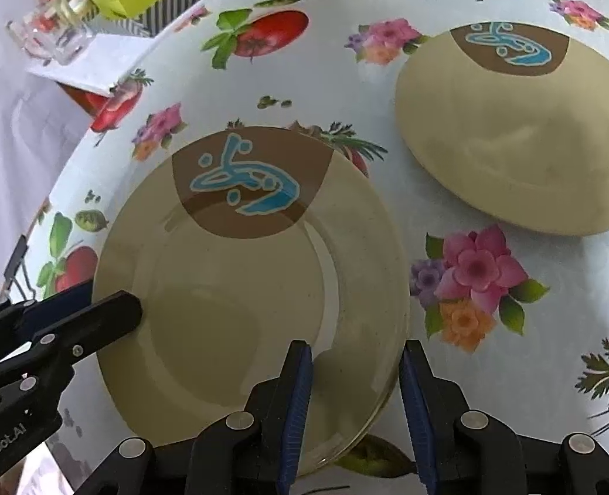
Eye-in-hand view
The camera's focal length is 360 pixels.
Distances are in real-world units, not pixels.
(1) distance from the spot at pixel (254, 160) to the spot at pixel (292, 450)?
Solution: Around 11.6cm
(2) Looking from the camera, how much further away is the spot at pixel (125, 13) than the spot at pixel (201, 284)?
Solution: Around 18.9cm
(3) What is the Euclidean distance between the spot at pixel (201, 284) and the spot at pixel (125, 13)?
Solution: Around 40.8cm
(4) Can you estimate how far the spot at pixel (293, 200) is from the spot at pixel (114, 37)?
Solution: Around 48.8cm
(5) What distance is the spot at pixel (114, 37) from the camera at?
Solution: Around 41.5cm
